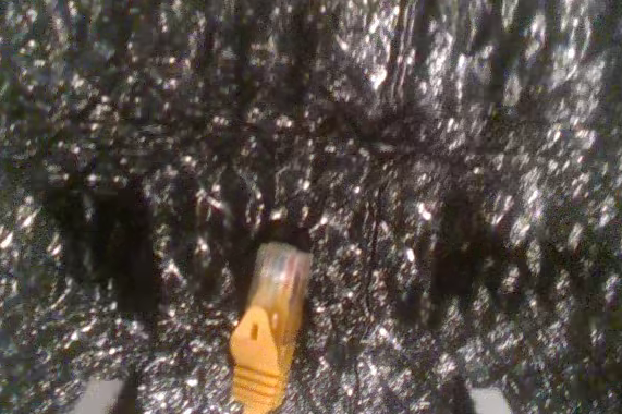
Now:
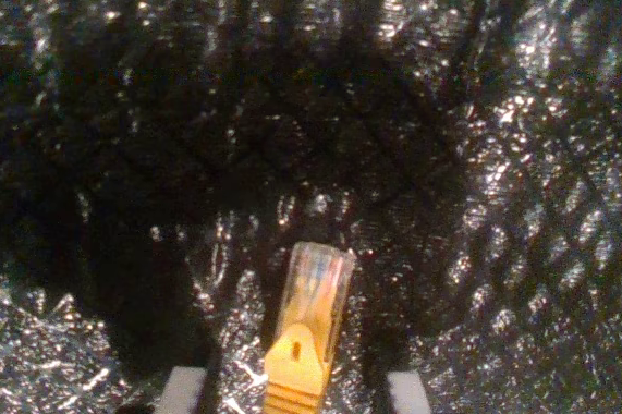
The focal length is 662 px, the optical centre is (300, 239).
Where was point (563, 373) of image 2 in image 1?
[516, 377]
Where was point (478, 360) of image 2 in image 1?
[433, 359]
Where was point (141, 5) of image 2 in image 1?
[130, 47]
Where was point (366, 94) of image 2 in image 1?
[310, 116]
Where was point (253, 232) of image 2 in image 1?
[224, 231]
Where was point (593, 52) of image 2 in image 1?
[498, 82]
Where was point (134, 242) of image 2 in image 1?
[128, 236]
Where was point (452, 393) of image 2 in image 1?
[412, 392]
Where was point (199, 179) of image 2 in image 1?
[179, 184]
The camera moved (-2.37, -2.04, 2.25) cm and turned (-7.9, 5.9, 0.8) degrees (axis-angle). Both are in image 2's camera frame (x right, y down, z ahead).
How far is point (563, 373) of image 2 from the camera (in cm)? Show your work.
Same point in image 1: (516, 377)
Lens distortion: small
With the camera's turn undone = (516, 377) rotated by (7.9, -5.9, -0.8) degrees = (441, 279)
Disparity in x = 441 - 563 = -122 px
Pixels from centre = 441 - 300 = 141 px
Depth = (focal length × move right - pixels from centre × move ahead) / disparity = (662 × (-2.37) - 141 × 2.25) / (-122) = (-1568.94 - 317.25) / (-122) = -1886.19 / (-122) = 15.5 cm
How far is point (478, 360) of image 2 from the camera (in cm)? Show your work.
Same point in image 1: (433, 359)
Lens distortion: small
With the camera's turn undone = (433, 359) rotated by (7.9, -5.9, -0.8) degrees = (363, 264)
Disparity in x = 363 - 478 = -115 px
Pixels from centre = 363 - 300 = 63 px
Depth = (focal length × move right - pixels from centre × move ahead) / disparity = (662 × (-2.37) - 63 × 2.25) / (-115) = (-1568.94 - 141.75) / (-115) = -1710.69 / (-115) = 14.9 cm
